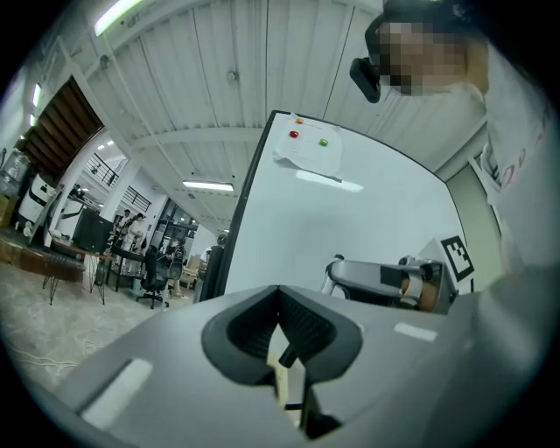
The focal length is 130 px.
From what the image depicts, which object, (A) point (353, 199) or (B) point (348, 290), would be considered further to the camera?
(A) point (353, 199)

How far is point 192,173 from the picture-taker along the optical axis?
253.5cm

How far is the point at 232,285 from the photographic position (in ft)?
0.701

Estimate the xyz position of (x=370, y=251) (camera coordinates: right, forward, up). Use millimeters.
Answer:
(208, 264, -64)

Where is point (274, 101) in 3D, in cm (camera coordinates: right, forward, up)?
(-6.2, 120.5, 142.4)

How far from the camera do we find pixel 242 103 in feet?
4.092

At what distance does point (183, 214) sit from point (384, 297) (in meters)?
4.816

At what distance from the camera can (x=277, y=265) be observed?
0.777ft

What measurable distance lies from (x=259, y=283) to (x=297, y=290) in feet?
0.481

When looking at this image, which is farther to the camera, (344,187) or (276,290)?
(344,187)

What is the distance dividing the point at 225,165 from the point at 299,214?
252.4 cm

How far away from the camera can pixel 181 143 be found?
5.920 ft

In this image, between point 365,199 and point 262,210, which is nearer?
point 262,210

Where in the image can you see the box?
(284, 381)

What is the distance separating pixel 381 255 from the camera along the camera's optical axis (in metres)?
0.264

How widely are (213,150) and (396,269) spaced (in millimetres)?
2607

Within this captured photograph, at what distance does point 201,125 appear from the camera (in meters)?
1.520

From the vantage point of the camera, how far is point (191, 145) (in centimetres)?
185.5
